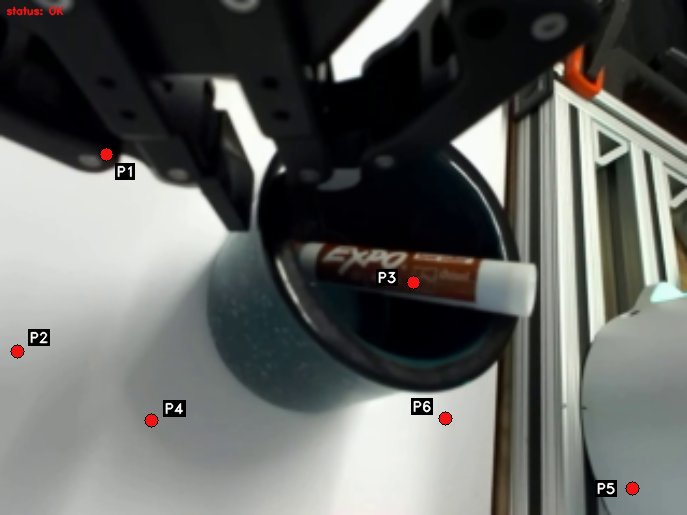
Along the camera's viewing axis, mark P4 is 20.8 centimeters out.
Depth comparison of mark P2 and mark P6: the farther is mark P6.
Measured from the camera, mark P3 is 18.8 centimeters away.
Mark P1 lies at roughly 12.1 centimeters from the camera.
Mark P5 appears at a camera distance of 22.9 centimeters.
